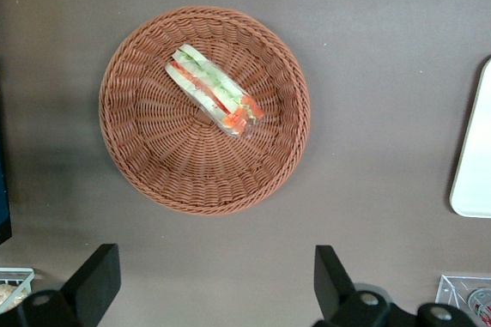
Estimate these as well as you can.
Prompt: How far forward along the tool axis does the sandwich located at column 214, row 91 sit relative to the gripper's fingertips? Answer in inches. Digits only. Write "None" for anything that's not in the picture.
Response: 9.8

Prompt: Give a pixel on any basket, and its distance along the optical axis in inches. Write "None" for anything that's not in the picture.
Response: column 139, row 148, 20.0 inches

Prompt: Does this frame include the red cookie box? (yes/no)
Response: No

